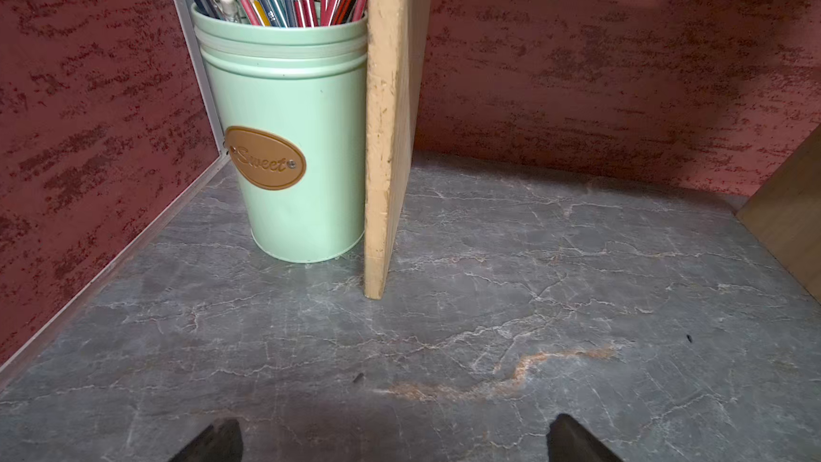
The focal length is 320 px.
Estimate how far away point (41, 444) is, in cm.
16.5
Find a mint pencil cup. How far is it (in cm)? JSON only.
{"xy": [286, 76], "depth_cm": 17.4}
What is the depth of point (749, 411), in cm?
20.4
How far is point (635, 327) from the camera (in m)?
0.24
